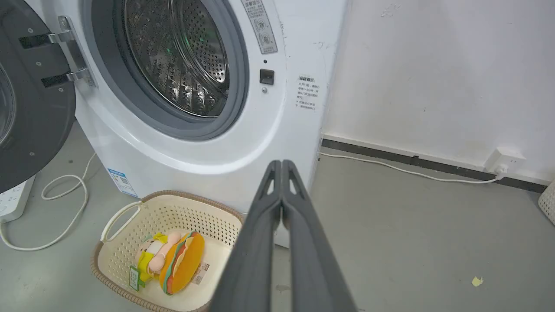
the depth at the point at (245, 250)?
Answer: 0.063 m.
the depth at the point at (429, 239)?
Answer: 0.642 m.
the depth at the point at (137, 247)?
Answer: 0.528 m.
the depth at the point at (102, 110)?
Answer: 0.491 m.
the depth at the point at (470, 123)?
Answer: 0.734 m.
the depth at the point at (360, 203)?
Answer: 0.747 m.
